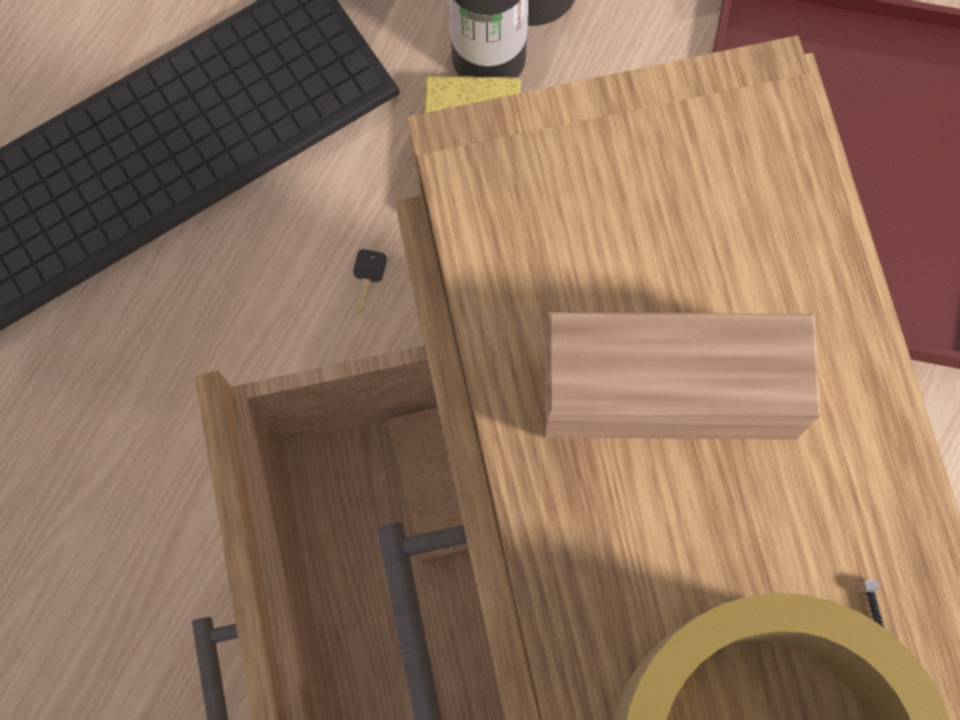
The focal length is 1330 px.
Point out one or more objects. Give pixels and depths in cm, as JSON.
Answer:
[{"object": "key", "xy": [368, 272], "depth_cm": 102.0}]

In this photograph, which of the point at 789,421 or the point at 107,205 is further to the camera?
the point at 107,205

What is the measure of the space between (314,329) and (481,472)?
1.805ft

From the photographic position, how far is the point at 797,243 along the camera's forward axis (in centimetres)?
48.3

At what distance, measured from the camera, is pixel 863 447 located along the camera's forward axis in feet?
1.516

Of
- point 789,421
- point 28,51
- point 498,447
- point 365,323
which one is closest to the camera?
point 789,421

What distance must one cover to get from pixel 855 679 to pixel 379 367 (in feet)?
1.091

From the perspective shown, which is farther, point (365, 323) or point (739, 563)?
point (365, 323)

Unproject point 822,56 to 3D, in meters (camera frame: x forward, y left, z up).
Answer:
(1.063, -0.274, 0.243)

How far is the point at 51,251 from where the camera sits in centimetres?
101.5

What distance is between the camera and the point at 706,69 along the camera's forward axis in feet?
1.645

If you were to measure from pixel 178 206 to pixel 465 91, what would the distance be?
23.9 centimetres

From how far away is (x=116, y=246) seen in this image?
1.018m

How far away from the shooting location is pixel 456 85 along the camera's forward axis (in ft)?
3.380

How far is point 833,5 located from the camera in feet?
3.517

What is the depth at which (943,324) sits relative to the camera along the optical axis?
100.1 cm

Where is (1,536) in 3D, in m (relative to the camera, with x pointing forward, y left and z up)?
(0.973, 0.351, -0.129)

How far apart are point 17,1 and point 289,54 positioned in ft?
0.780
